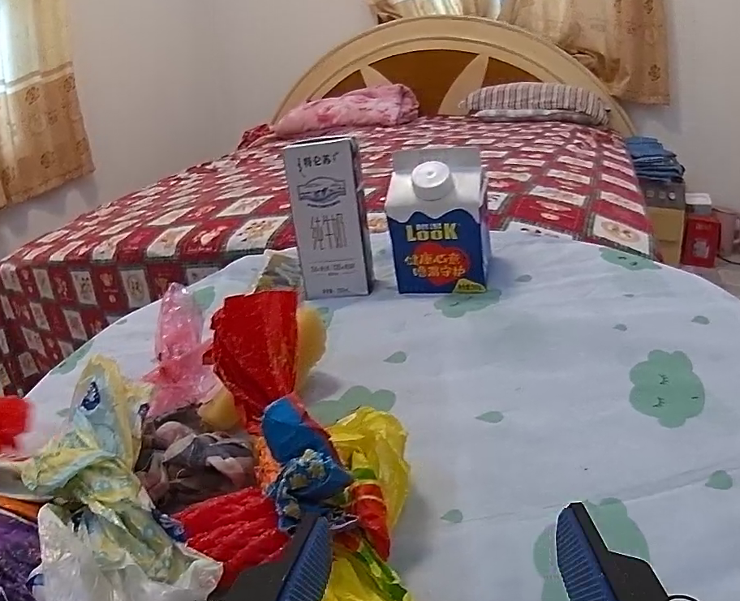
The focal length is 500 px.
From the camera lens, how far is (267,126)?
2448 mm

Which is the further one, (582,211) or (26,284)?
(26,284)

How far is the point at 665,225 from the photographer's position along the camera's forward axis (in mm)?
1921

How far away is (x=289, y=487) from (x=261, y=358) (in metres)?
0.085

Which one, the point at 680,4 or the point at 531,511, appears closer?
the point at 531,511

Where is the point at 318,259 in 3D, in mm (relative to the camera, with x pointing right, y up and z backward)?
(-43, 34, -414)

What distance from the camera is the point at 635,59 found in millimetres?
1951

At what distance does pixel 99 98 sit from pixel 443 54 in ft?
6.034

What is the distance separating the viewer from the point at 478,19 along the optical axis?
2214mm

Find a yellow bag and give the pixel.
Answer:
(365, 591)

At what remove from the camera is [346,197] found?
391 millimetres

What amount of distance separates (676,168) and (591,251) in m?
1.845

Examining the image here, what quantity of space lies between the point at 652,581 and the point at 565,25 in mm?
2607

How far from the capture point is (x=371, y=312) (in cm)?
37.2

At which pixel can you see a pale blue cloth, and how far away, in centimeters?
(608, 413), 23.1 centimeters

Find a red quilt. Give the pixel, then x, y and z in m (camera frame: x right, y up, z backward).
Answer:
(251, 226), at (-0.178, 0.114, -0.737)

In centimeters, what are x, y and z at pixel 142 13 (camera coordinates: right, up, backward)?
(-140.6, 178.3, -244.1)

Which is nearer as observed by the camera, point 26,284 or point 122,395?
point 122,395

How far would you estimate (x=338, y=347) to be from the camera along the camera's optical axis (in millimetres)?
337

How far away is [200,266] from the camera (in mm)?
755
